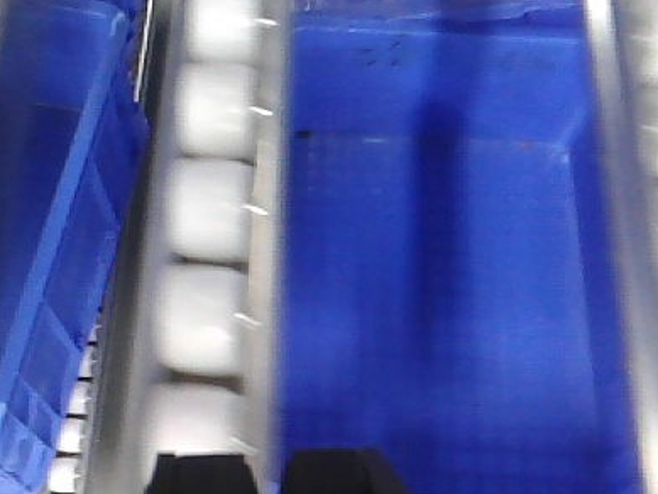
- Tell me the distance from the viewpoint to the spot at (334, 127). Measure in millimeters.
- Around 846 millimeters
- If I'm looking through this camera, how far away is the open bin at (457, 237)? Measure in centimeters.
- Around 81.2 centimeters
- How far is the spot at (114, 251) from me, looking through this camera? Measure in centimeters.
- Around 78.9 centimeters
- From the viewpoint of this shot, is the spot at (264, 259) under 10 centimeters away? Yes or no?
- No
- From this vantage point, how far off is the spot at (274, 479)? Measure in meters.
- Around 0.213 meters
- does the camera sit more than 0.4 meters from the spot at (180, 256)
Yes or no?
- No
